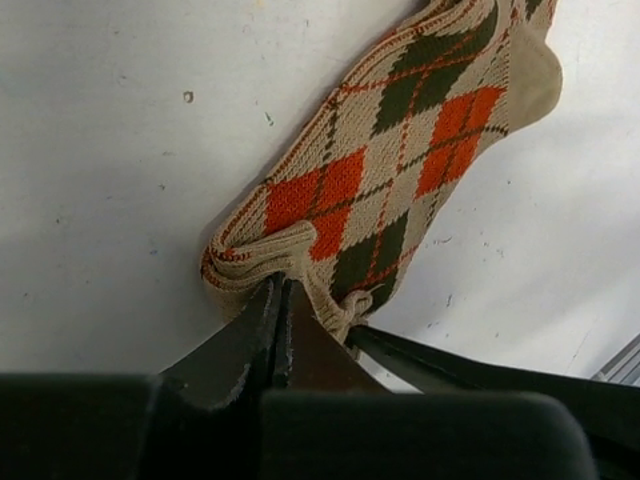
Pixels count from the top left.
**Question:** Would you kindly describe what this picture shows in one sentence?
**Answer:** A dark gripper is pinching the cuff of a tan argyle sock with orange and dark green diamonds, which lies on a scuffed, pale surface.

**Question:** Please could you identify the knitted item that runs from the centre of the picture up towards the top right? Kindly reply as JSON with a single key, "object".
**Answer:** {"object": "sock"}

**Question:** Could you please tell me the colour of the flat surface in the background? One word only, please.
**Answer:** White

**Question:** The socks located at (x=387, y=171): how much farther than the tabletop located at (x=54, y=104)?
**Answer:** about 2.7 in

